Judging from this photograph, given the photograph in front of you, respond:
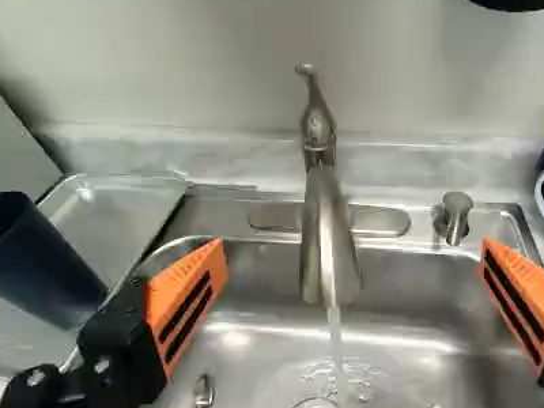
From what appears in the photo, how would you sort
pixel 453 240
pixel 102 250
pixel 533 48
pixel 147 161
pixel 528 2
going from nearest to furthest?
pixel 528 2 < pixel 533 48 < pixel 453 240 < pixel 102 250 < pixel 147 161

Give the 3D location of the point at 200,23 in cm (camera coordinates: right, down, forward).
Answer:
(-9.6, -24.7, 45.8)

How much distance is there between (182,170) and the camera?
64.6cm

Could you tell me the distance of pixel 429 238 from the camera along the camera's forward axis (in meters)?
0.462

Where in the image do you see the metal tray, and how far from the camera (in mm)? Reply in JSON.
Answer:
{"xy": [135, 218], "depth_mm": 610}

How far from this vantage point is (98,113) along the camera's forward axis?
0.641 metres

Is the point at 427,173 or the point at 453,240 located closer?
the point at 453,240

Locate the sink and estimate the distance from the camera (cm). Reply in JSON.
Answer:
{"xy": [439, 355], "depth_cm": 52.8}

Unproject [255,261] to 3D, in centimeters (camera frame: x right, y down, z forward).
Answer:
(-2.4, 9.3, 56.9)

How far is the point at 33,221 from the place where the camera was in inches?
15.82

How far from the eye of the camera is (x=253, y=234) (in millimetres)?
543

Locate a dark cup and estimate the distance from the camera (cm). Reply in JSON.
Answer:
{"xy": [18, 259], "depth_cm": 39.6}

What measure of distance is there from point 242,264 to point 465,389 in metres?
0.404

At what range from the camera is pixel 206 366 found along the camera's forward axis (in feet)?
2.052

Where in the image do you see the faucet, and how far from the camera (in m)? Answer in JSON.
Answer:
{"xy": [327, 227], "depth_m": 0.265}

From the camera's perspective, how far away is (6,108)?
575mm

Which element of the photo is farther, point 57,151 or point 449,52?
point 57,151

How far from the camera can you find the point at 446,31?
361mm

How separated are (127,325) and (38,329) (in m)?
0.454

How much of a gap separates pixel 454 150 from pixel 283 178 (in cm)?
29.7

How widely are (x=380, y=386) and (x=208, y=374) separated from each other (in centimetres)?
28.8
